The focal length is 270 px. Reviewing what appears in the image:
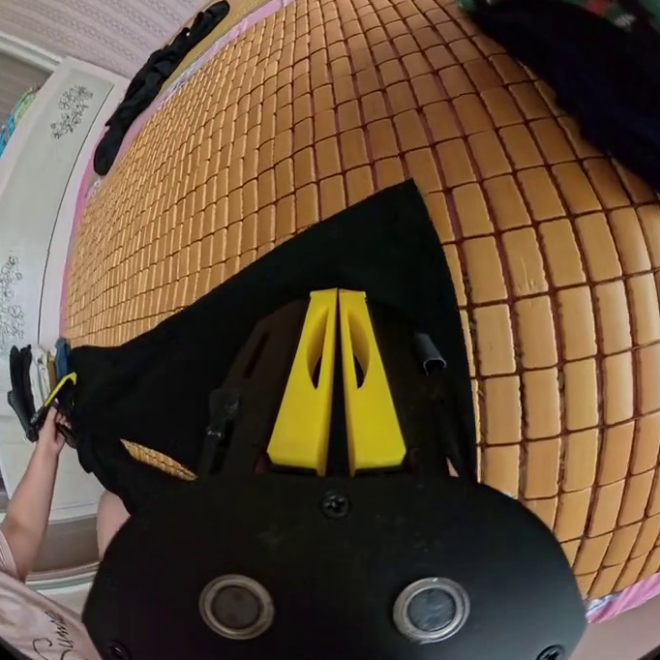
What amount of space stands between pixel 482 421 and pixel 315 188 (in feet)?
0.624

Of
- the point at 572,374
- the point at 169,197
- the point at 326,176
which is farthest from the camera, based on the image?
the point at 169,197

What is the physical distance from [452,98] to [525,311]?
6.05 inches

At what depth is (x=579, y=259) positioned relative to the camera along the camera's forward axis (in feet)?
0.328

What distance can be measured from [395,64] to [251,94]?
0.195m

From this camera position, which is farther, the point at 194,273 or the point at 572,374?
the point at 194,273

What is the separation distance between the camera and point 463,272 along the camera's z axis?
133mm

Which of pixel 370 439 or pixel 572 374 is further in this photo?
pixel 572 374

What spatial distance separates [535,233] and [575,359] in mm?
69

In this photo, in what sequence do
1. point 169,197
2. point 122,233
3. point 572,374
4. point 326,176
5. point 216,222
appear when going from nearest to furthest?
point 572,374, point 326,176, point 216,222, point 169,197, point 122,233

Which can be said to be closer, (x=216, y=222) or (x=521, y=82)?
(x=521, y=82)

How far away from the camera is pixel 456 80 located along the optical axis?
128 mm

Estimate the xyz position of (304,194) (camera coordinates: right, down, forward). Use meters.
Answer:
(-0.020, -0.104, 0.190)

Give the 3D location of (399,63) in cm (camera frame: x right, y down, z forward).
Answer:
(5.8, -22.0, 15.0)

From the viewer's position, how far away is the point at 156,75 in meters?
0.452

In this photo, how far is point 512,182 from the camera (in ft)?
0.384

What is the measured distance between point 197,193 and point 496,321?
12.91 inches

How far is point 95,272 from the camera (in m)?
0.484

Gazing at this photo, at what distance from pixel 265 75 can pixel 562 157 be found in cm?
33.3

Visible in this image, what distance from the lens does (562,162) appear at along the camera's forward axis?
100 millimetres

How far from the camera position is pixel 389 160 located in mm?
156

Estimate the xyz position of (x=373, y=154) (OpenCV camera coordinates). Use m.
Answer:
(0.030, -0.122, 0.162)

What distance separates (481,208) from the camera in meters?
0.127
